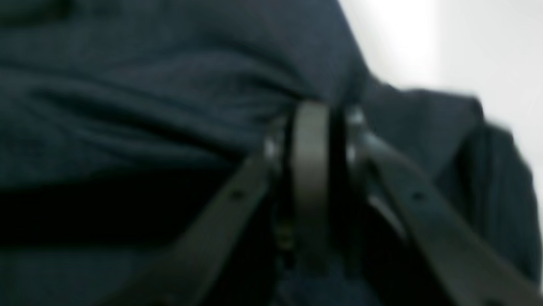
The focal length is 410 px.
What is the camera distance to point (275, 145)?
10.3 centimetres

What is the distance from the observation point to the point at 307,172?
9.8 cm

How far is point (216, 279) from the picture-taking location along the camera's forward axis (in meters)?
0.064

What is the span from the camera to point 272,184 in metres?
0.093

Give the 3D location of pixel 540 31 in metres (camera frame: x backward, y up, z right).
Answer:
(-0.207, 0.067, 0.147)

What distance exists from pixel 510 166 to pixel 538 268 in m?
0.046

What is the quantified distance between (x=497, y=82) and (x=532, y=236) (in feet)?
0.266

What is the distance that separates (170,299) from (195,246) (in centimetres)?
1.4

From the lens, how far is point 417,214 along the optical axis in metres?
0.074

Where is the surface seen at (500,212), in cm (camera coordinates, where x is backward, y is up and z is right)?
(-16.3, -2.5, 9.8)

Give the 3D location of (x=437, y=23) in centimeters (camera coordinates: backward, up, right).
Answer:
(-20.4, 6.7, 8.6)

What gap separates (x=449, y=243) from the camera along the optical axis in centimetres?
6.5

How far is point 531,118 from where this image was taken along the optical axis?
0.642 feet

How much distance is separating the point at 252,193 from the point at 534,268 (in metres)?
0.143

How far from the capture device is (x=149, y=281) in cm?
6.4

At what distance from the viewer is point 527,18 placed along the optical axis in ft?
0.683

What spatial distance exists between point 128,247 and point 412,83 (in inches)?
5.72
